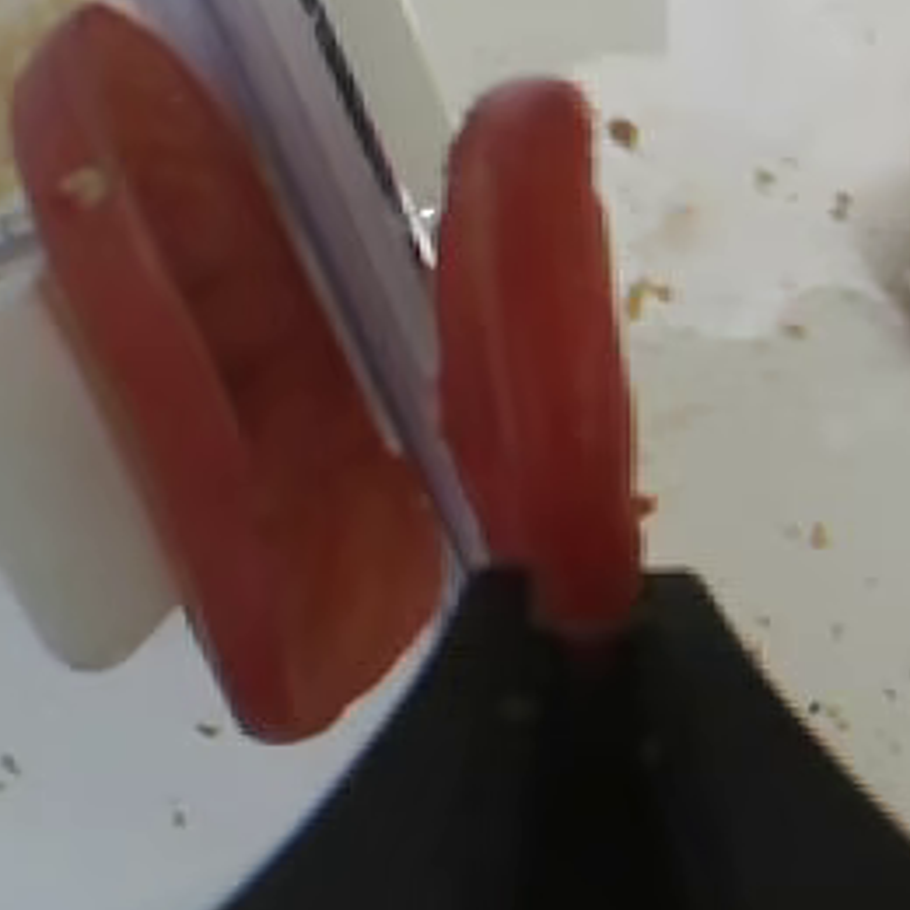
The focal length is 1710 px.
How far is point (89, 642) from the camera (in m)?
0.174
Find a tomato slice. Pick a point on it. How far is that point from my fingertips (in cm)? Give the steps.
Where the fingertips would meet: pixel (592, 694), depth: about 12.1 cm
Tomato slice: pixel (299, 530), depth: about 18.3 cm
Forward = object depth - fingertip depth = 18.3 - 12.1 = 6.2 cm
Right of the fingertips: about -3.1 cm
Down from the fingertips: about -0.3 cm
Total distance = sqrt(forward^2 + right^2 + down^2) = sqrt(6.2^2 + (-3.1)^2 + (-0.3)^2) = 6.9 cm
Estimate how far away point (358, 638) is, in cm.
20.2
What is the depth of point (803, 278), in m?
0.235
